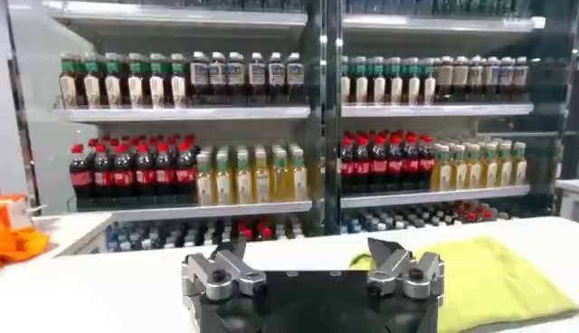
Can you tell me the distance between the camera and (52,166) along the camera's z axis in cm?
125.4

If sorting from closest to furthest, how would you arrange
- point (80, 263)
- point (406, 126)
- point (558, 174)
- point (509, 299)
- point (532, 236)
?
point (509, 299)
point (80, 263)
point (532, 236)
point (558, 174)
point (406, 126)

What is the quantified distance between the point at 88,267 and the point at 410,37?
1383 millimetres

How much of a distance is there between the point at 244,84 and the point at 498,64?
42.29 inches

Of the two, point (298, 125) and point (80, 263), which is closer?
point (80, 263)

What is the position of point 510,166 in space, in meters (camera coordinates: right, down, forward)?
(0.971, -0.019, 1.304)

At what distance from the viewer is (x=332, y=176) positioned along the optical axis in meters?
1.08

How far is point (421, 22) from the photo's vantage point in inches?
46.94

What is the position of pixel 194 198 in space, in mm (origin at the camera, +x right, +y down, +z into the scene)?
(-365, 107, 1132)

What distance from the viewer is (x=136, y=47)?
129.3 centimetres

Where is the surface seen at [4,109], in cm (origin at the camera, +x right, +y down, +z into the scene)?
(-127.0, -26.9, 132.3)

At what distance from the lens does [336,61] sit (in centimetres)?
102.1

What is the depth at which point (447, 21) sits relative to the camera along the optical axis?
3.965 feet

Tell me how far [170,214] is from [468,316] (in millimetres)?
969

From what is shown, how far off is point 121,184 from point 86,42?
675mm

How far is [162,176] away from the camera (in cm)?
108.6

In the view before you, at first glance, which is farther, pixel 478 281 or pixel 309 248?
pixel 309 248

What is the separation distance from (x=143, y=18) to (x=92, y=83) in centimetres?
29.1

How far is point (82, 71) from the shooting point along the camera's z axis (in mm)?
1039

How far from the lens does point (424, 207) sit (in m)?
1.49

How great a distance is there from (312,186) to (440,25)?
0.84 metres

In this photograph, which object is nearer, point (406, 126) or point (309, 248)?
point (309, 248)

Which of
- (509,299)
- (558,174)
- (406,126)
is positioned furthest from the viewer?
(406,126)
